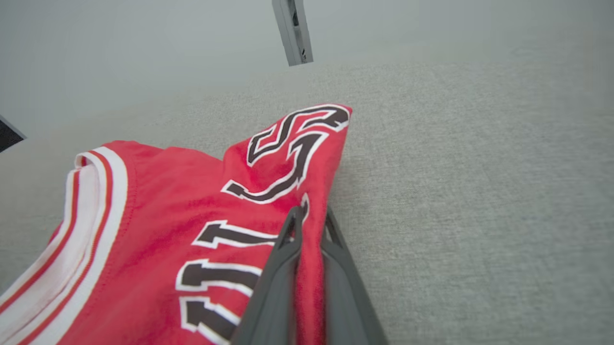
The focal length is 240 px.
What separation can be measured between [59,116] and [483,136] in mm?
1090

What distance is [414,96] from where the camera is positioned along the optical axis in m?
0.212

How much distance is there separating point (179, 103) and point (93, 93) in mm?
595

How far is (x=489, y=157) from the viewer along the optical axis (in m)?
0.151

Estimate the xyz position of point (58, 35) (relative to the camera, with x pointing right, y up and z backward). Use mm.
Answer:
(-621, 391, -552)

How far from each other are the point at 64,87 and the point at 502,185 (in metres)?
1.013

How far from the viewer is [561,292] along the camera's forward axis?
0.100 metres

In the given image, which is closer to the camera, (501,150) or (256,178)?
(256,178)

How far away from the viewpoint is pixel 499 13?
19.84 inches

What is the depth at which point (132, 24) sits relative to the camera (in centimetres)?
54.4

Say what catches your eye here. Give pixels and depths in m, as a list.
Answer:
- block lettering (288, 143): 0.112 m

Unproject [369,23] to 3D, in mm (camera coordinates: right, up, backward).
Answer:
(147, 391, -543)

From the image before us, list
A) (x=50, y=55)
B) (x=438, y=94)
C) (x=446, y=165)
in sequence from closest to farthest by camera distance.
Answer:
(x=446, y=165)
(x=438, y=94)
(x=50, y=55)

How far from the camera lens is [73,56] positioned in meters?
0.592

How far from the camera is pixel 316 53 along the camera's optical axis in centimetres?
60.2

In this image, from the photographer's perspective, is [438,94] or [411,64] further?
[411,64]

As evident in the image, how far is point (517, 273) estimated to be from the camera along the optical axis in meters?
0.108

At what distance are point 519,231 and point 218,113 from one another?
278 mm
